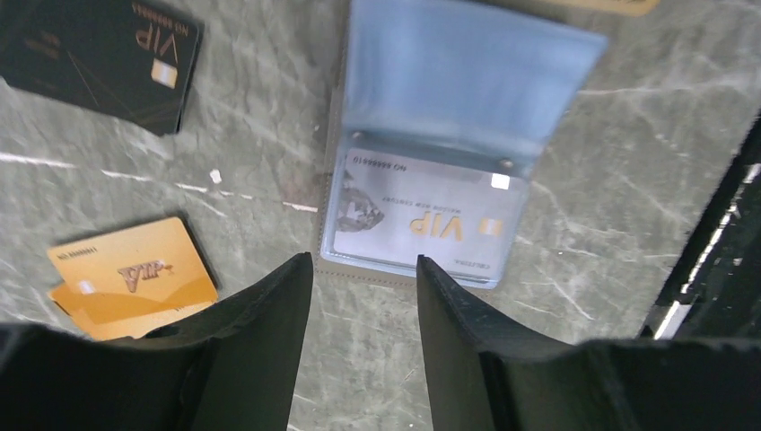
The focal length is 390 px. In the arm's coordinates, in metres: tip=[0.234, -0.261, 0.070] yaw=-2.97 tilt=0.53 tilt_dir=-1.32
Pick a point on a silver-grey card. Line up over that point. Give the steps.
Silver-grey card: at (422, 215)
Where the gripper would land: (371, 220)
Gap right in the image ≈ 0.025 m
Gap up in the image ≈ 0.004 m
Image right, in the arm's axes = (cos(yaw), sin(yaw)) = (cos(-2.97), sin(-2.97)) = (-0.985, -0.171)
Image up, in the arm's axes = (-sin(yaw), cos(yaw)) = (0.171, -0.985)
Move = gap right × image right + gap up × image up = 0.025 × (-0.985, -0.171) + 0.004 × (0.171, -0.985) = (-0.024, -0.008) m
Target = tip + move = (0.234, -0.261) + (-0.024, -0.008) = (0.210, -0.269) m
Distance to move = √((-0.024)² + (-0.008)²) = 0.025 m
Lined up before moving (within 0.02 m)? 0.025 ≥ 0.02, so no
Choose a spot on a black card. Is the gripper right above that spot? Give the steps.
Black card: at (99, 58)
Where the gripper would land: (371, 220)
Gap right in the image ≈ -0.126 m
Gap up in the image ≈ 0.074 m
Image right, in the arm's axes = (cos(yaw), sin(yaw)) = (cos(-2.97), sin(-2.97)) = (-0.985, -0.171)
Image up, in the arm's axes = (-sin(yaw), cos(yaw)) = (0.171, -0.985)
Move = gap right × image right + gap up × image up = -0.126 × (-0.985, -0.171) + 0.074 × (0.171, -0.985) = (0.137, -0.051) m
Target = tip + move = (0.234, -0.261) + (0.137, -0.051) = (0.371, -0.312) m
Distance to move = √(0.137² + (-0.051)²) = 0.146 m
Lined up (within 0.02 m)? 0.146 ≥ 0.02, so no
